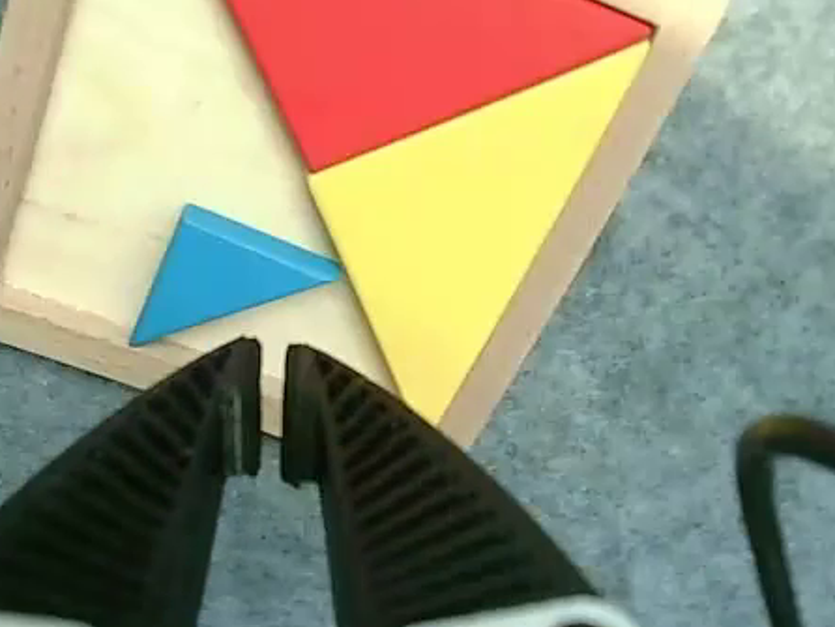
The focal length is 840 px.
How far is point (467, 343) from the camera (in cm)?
17.9
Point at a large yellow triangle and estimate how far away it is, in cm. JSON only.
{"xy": [470, 225], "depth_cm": 16.8}
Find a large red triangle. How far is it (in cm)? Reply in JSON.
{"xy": [379, 21], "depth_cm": 15.3}
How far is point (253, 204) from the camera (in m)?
0.175
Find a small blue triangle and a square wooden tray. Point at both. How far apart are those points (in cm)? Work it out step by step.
Small blue triangle: at (216, 279), depth ≈ 17.3 cm
Square wooden tray: at (19, 55), depth ≈ 15.6 cm
Offset across the image ≈ 5.5 cm
Depth offset = 17.3 - 15.6 = 1.7 cm
Total distance = sqrt(offset across the image^2 + depth offset^2) = sqrt(5.5^2 + 1.7^2) = 5.8 cm
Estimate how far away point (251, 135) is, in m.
0.169
